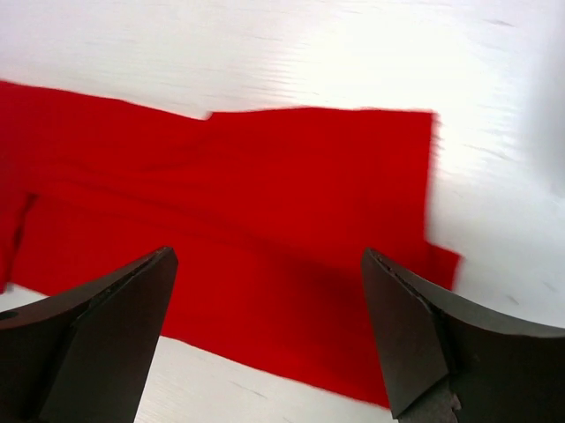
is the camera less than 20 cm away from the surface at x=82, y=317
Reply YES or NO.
YES
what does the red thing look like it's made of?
Some kind of fabric.
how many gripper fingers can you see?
There are two gripper fingers in view.
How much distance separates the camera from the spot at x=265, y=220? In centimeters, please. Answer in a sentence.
The estimated depth of the spot at x=265, y=220 from the camera is 26.9 cm.
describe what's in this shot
A piece of red cloth lies partly folded on a shiny white surface, with two dark gripper fingers at the bottom of the view.
